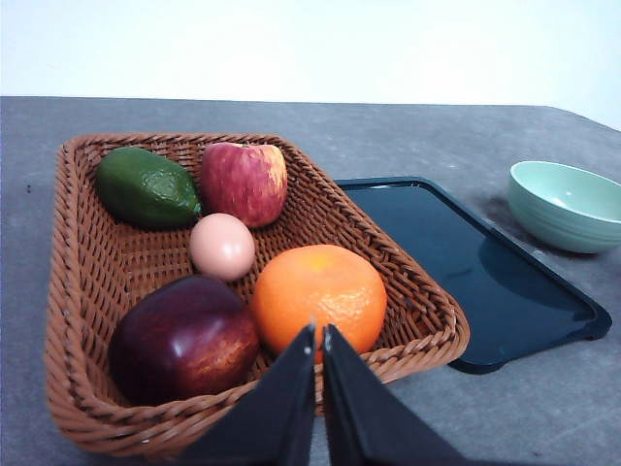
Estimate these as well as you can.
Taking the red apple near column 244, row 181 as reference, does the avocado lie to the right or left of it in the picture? left
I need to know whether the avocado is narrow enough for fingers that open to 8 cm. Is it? Yes
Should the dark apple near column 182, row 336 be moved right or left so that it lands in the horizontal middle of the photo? right
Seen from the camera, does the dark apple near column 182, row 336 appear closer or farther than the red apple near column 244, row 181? closer
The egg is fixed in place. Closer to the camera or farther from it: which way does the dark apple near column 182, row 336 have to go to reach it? farther
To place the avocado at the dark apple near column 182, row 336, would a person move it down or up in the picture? down
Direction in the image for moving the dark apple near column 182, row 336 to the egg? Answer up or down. up
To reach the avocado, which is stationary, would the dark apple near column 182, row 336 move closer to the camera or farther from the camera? farther
